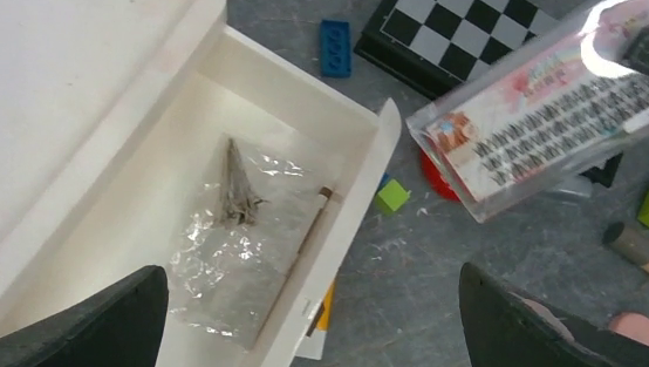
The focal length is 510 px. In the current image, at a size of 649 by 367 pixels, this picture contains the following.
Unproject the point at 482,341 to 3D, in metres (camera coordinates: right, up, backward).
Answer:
(0.040, -0.040, -0.126)

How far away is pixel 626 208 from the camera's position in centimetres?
59.0

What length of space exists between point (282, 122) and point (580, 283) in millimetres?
394

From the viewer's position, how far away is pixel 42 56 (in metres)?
0.258

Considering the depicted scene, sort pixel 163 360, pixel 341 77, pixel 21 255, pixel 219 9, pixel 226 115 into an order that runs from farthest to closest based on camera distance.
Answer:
1. pixel 341 77
2. pixel 226 115
3. pixel 163 360
4. pixel 219 9
5. pixel 21 255

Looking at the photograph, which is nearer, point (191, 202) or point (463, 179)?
point (463, 179)

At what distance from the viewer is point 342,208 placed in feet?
0.943

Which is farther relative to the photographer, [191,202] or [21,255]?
[191,202]

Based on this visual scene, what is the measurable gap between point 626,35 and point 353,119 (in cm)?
14.9

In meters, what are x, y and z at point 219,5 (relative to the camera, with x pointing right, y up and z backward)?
(-0.057, 0.096, -0.277)

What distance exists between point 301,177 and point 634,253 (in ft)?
1.360

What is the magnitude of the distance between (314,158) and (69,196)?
6.54 inches

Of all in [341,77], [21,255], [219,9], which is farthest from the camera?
[341,77]

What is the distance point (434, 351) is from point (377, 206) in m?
0.155

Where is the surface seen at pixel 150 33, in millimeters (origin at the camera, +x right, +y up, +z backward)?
(-93, 80, -274)

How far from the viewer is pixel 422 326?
1.646ft

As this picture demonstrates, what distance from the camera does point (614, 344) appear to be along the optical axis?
0.086 metres

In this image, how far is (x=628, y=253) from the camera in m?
0.553

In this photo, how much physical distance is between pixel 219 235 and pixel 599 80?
0.226 metres

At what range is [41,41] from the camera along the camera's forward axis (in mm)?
261

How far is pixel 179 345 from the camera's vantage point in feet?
0.992

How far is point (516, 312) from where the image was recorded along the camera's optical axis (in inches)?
4.15

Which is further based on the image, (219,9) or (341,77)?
(341,77)
